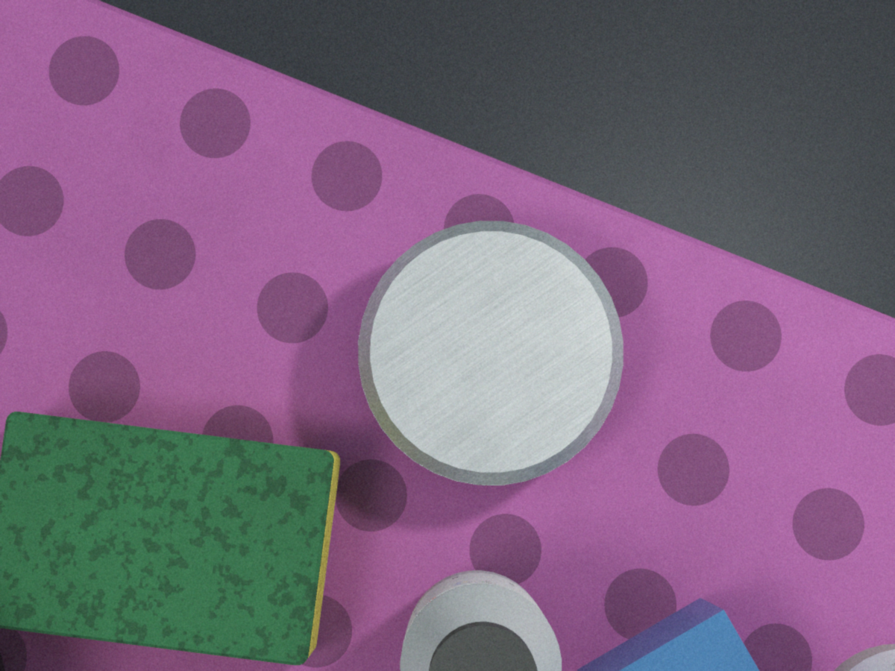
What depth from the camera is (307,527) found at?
53.6 cm

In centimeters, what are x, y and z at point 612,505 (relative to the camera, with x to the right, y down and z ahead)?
(5.5, 5.7, 57.5)

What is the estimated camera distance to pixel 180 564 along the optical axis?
1.756ft

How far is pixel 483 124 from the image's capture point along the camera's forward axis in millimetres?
1387

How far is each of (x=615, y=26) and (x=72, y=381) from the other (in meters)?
0.90

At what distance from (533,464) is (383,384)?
0.177 feet

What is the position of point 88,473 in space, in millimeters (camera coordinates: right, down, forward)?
(-113, 43, 537)

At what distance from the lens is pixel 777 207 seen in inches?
54.40

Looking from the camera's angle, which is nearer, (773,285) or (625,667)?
(625,667)

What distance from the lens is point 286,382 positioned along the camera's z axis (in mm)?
578

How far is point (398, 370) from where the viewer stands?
54.4cm

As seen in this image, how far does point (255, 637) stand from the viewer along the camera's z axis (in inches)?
21.00

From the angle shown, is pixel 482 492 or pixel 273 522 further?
pixel 482 492

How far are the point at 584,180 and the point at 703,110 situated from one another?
113 mm

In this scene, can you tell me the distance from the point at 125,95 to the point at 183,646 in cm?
18.9

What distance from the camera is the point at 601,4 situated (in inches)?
54.91
